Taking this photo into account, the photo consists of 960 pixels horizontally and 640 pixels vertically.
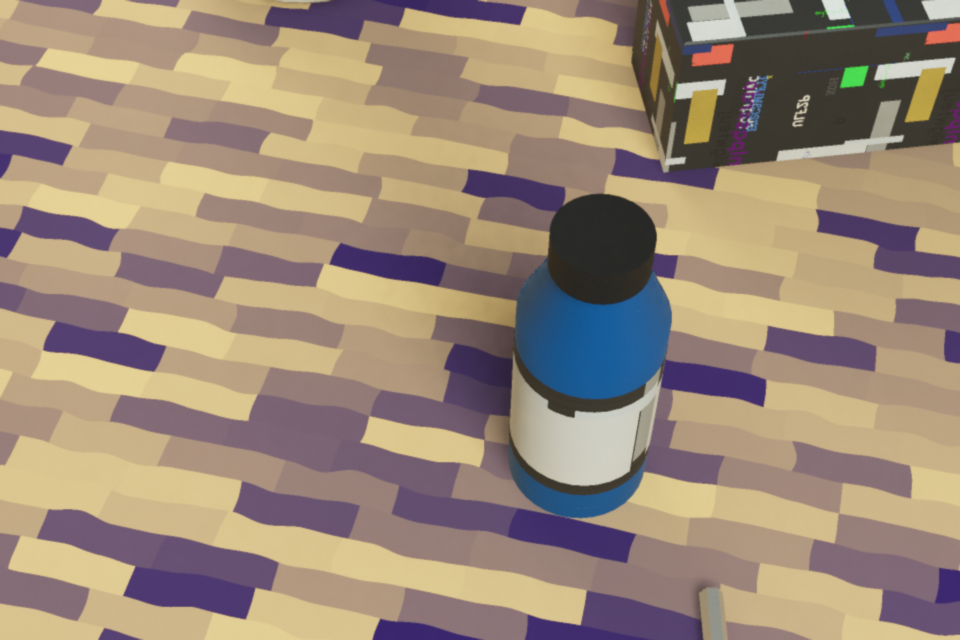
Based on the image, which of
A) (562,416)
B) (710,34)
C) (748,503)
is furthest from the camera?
(710,34)

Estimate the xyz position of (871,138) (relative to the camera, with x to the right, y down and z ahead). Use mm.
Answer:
(154, -71, 604)

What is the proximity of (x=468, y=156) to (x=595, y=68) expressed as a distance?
0.238 feet

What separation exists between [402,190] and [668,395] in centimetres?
13.5

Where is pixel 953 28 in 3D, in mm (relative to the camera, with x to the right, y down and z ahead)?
(173, -106, 562)

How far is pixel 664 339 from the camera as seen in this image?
1.479 ft

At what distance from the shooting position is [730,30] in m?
0.553

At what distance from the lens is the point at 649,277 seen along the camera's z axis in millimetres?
435

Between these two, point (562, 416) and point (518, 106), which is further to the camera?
point (518, 106)

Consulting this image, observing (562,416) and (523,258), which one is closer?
(562,416)

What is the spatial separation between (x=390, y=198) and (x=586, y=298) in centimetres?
18.1

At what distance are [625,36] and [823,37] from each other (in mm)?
114

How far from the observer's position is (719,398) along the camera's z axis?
0.539 m

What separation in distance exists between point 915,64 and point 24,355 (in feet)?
1.124

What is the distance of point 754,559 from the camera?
1.642 feet

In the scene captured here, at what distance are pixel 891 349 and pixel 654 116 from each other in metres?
0.132

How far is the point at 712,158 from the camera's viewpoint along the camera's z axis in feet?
1.967

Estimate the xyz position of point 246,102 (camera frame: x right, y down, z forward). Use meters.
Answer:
(-0.094, -0.088, 0.623)

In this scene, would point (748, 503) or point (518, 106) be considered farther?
point (518, 106)

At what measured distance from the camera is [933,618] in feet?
1.603

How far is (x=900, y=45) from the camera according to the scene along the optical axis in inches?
22.23

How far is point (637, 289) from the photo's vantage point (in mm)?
431

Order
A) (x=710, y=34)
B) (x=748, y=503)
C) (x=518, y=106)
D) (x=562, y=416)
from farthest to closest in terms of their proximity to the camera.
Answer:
1. (x=518, y=106)
2. (x=710, y=34)
3. (x=748, y=503)
4. (x=562, y=416)
